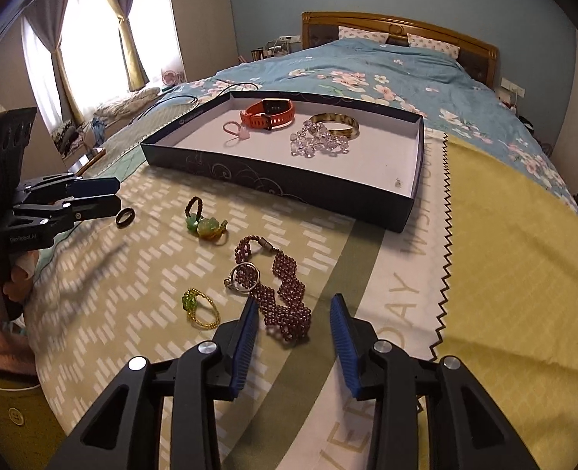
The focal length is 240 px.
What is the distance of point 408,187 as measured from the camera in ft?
0.62

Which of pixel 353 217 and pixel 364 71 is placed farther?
pixel 364 71

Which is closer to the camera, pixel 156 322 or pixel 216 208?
pixel 156 322

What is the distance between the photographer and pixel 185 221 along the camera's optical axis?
0.18 m

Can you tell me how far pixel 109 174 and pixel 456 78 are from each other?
183.3cm

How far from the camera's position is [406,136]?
255 millimetres

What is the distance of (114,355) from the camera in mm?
108

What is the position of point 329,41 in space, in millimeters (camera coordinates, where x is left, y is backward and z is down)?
(-363, -1622, -1780)

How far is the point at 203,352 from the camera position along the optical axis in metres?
0.07

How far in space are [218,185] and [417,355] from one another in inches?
7.98

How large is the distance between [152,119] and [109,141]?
0.342 ft

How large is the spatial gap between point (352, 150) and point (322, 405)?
22.4 centimetres

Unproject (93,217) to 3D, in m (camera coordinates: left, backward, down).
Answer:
(0.157, -0.144, -0.016)

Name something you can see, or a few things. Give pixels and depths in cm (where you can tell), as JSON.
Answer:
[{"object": "green bead", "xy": [189, 301], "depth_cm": 12.6}, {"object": "dark red beaded bracelet", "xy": [291, 290]}, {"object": "silver ring", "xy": [228, 283]}]

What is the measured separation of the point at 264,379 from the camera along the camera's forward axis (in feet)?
0.34

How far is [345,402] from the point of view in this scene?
3.56 inches

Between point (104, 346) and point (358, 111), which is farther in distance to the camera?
point (358, 111)

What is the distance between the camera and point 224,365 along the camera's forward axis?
70mm
